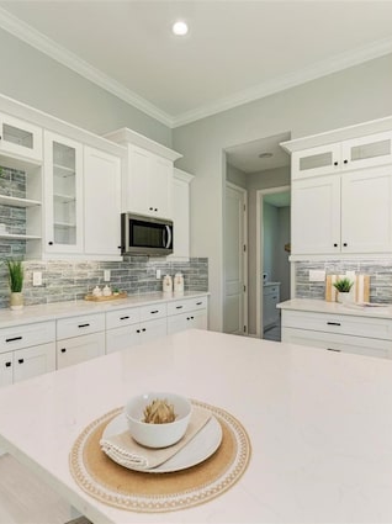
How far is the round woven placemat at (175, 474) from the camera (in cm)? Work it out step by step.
Endpoints: (68, 463), (252, 451)
True size: about 34.0 cm
Size in pixels = sqrt((252 - 68)^2 + (463 - 451)^2) = 184 px
Focal length: about 310 px
Depth = focal length * true size / size in pixels = 310 * 34.0 / 184 = 57.3 cm
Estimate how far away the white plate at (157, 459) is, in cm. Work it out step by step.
Endpoints: (99, 444), (222, 438)
True size: about 26.0 cm
Size in pixels = sqrt((222 - 99)^2 + (444 - 438)^2) = 123 px
Depth = focal length * true size / size in pixels = 310 * 26.0 / 123 = 65.5 cm
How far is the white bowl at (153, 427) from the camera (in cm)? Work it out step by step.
Endpoints: (124, 412), (192, 412)
True size: about 13.8 cm
Size in pixels = 192 - 124 = 68 px
Depth = focal length * true size / size in pixels = 310 * 13.8 / 68 = 62.9 cm
